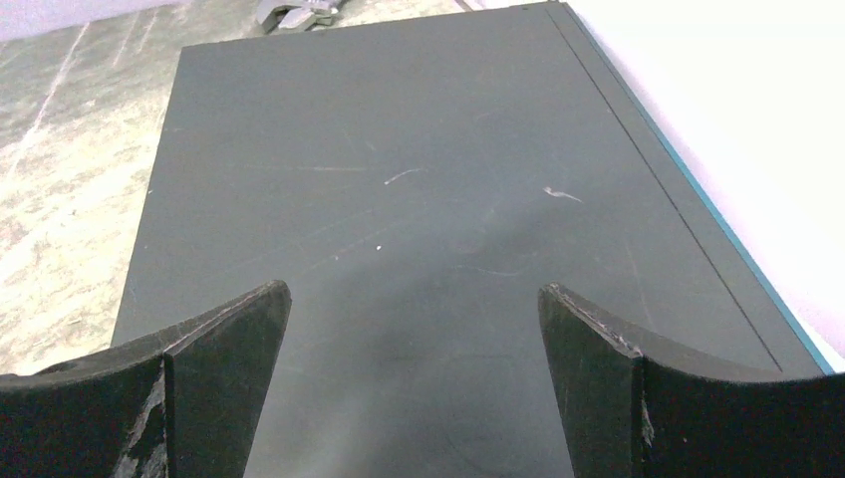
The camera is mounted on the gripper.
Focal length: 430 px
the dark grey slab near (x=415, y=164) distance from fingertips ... 10.6 centimeters.
